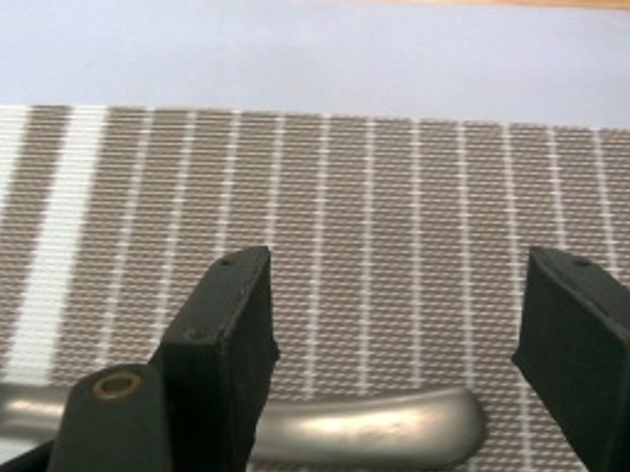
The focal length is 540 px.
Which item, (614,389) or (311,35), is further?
(311,35)

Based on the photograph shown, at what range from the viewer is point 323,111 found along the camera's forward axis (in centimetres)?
15.7

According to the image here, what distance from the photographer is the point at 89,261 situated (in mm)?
144

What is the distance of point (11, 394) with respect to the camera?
132 millimetres

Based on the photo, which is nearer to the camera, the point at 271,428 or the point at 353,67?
the point at 271,428

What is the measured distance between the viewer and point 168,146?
6.15 inches

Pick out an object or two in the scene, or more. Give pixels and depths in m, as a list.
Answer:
- mat (422, 185): 0.146 m
- knife (348, 428): 0.124 m

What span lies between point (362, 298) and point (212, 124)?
6.8cm

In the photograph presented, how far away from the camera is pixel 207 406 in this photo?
0.070 metres

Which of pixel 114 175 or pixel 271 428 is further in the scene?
pixel 114 175

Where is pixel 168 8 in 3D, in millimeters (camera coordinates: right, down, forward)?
(-46, -72, 176)

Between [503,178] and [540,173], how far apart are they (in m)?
0.011

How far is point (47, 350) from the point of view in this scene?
0.445 ft

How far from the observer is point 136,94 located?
0.164 meters

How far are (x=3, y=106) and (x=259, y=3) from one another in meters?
0.083

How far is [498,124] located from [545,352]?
0.283 ft

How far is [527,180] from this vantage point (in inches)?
5.71

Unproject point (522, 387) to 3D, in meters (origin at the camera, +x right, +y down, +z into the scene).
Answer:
(0.050, 0.037, 0.125)
